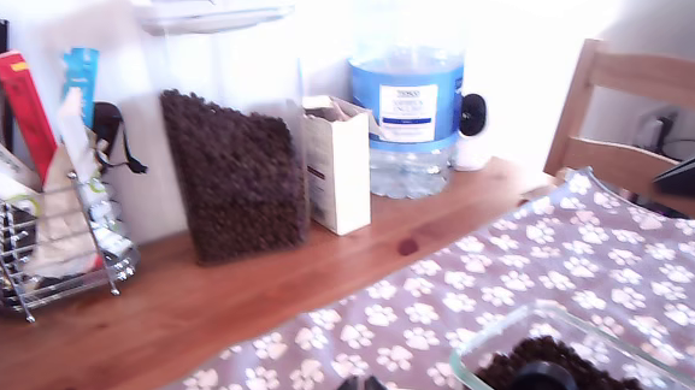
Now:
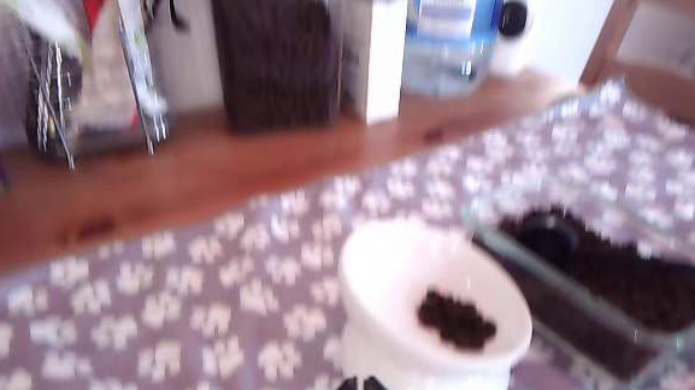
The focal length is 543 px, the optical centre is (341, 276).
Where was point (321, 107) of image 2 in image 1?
[290, 228]
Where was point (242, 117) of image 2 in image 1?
[210, 247]
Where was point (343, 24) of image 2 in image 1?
[305, 143]
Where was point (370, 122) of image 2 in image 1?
[342, 236]
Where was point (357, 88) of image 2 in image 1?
[325, 203]
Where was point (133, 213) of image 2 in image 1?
[96, 376]
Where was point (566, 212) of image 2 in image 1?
[557, 343]
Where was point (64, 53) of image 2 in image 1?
[15, 207]
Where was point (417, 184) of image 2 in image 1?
[397, 308]
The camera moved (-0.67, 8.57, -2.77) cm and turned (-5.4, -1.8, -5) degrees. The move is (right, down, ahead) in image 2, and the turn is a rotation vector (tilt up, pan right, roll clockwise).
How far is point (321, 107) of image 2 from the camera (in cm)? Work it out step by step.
Same point in image 1: (290, 228)
Lens distortion: small
Without the rotation = (290, 228) rotated by (5.4, 1.8, 5) degrees = (313, 172)
Shift in y = 172 - 107 = 65 px
Pixels from centre = 172 - 276 = -104 px
Depth = (focal length * move down - pixels from centre * move ahead) / shift = (543 * 8.57 - (-104) * (-2.77)) / 65 = (4653.51 - 288.08) / 65 = 4365.43 / 65 = 67.2 cm
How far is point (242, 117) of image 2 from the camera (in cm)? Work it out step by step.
Same point in image 1: (210, 247)
Lens distortion: small
Without the rotation = (210, 247) rotated by (5.4, 1.8, 5) degrees = (232, 185)
Shift in y = 185 - 117 = 68 px
Pixels from centre = 185 - 276 = -91 px
Depth = (focal length * move down - pixels from centre * move ahead) / shift = (543 * 8.57 - (-91) * (-2.77)) / 68 = (4653.51 - 252.07) / 68 = 4401.44 / 68 = 64.7 cm
